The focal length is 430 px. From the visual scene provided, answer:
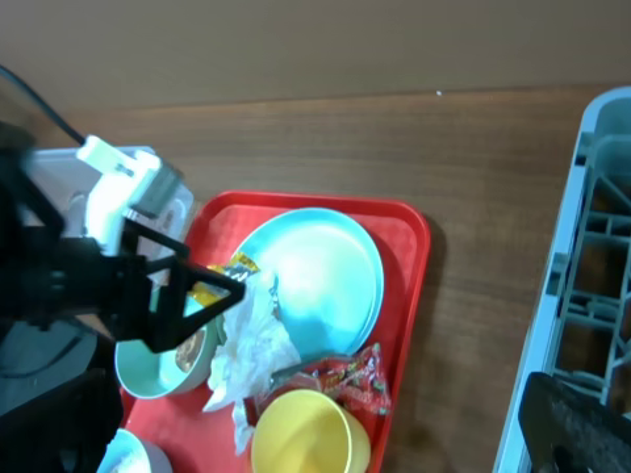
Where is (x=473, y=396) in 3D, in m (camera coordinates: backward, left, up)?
(-0.341, -0.127, -0.128)

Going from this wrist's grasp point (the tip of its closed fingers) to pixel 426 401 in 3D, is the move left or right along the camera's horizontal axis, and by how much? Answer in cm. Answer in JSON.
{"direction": "right", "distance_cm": 9.2}

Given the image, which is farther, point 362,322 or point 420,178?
point 420,178

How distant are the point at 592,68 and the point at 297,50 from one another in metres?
0.310

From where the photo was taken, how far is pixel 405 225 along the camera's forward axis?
430 millimetres

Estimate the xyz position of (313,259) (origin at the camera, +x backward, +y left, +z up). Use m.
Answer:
(-0.456, 0.002, -0.025)

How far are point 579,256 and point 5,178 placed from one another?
405 mm

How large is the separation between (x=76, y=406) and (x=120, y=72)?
2.314ft

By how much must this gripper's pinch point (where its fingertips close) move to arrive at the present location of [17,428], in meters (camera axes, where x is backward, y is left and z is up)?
(0.029, 0.046, 0.005)

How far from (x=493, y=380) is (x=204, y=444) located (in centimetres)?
27.7

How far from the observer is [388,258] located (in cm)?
42.4

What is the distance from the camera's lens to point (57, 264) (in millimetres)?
267

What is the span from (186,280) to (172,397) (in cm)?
22.5

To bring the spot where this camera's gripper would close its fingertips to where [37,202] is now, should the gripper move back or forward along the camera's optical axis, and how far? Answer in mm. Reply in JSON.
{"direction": "forward", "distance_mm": 161}

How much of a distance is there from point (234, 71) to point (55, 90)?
1.401 ft

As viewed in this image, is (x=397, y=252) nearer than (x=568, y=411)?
No

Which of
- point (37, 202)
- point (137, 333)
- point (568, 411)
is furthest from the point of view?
point (137, 333)

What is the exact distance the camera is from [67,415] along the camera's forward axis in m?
0.076

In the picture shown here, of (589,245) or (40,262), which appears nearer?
(40,262)

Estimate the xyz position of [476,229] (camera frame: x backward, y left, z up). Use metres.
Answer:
(-0.402, -0.152, 0.007)

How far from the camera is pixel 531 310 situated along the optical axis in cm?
35.2

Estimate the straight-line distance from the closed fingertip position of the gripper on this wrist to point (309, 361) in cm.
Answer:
28.3

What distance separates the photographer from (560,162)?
397mm

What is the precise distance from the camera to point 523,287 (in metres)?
0.362

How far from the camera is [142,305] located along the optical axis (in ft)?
0.957

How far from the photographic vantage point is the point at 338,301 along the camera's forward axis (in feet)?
1.386

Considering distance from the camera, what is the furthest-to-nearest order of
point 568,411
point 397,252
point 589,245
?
point 397,252, point 589,245, point 568,411
